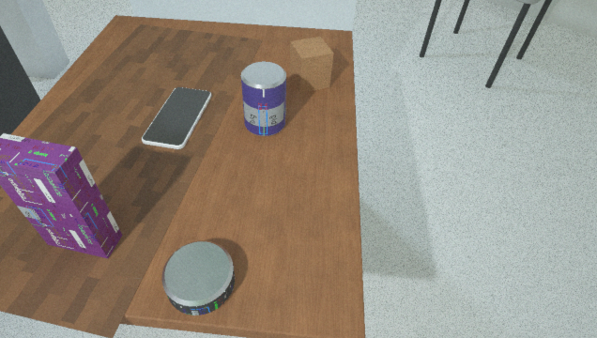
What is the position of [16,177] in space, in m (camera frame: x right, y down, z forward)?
(-0.301, 0.009, 0.405)

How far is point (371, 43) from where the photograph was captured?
218.5 cm

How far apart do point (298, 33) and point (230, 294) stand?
0.661 meters

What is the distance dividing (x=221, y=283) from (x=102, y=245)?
166mm

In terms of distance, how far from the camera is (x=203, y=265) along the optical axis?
47.3 cm

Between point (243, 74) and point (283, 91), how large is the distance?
2.71 inches

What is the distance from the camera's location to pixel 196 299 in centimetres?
44.5

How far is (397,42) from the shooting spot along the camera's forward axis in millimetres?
2203

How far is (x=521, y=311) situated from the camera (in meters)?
1.188

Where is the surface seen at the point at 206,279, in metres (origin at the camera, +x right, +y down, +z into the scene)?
(-0.109, 0.130, 0.461)

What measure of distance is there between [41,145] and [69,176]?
0.046 meters

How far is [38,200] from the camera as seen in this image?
1.414 ft

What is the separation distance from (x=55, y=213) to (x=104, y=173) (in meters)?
0.168

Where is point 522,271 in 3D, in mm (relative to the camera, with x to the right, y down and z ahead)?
(713, 326, 1274)

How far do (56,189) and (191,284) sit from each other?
0.181 meters

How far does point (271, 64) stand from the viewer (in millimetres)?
636

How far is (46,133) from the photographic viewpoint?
25.96 inches

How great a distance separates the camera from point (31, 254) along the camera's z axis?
50.8 cm
